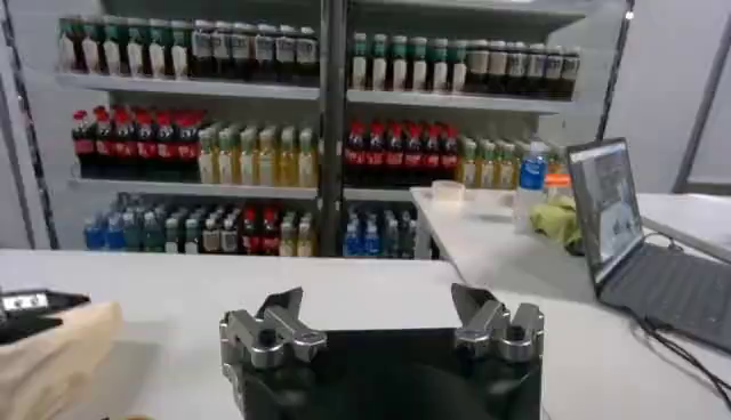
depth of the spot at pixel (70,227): 1.57 m
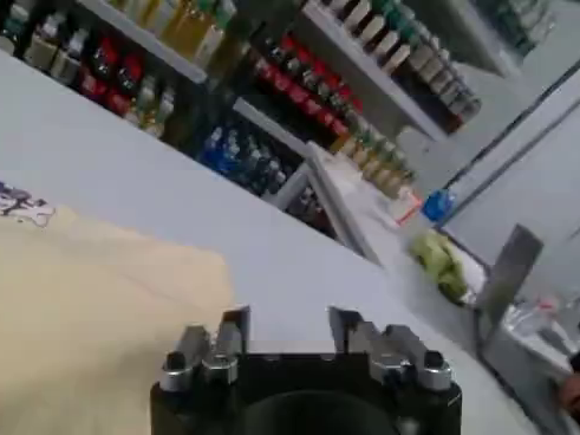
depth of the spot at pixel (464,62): 1.79 m
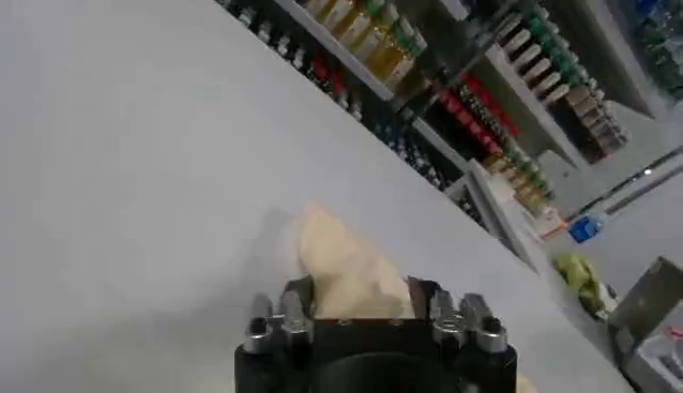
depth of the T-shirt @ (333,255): 0.28 m
